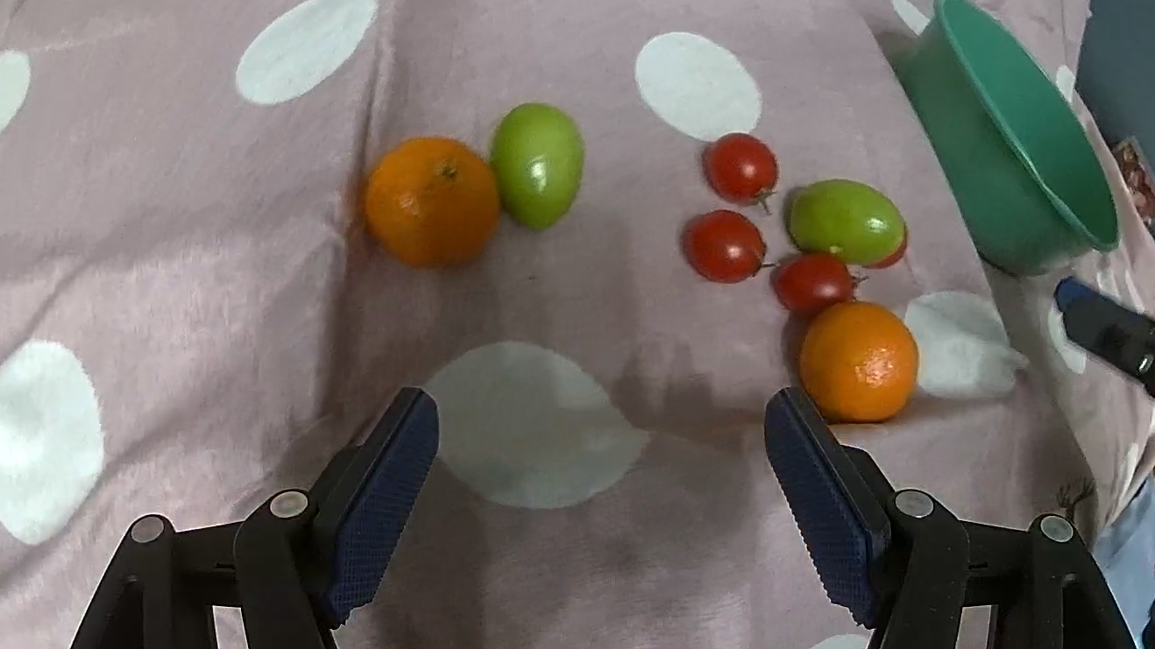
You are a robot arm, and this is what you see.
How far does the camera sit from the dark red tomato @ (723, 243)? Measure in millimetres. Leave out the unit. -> 199
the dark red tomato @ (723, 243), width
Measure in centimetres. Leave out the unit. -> 3.1
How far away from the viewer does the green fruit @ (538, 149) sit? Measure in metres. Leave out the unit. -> 0.182
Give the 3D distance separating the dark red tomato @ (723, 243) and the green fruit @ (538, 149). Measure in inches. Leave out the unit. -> 3.0
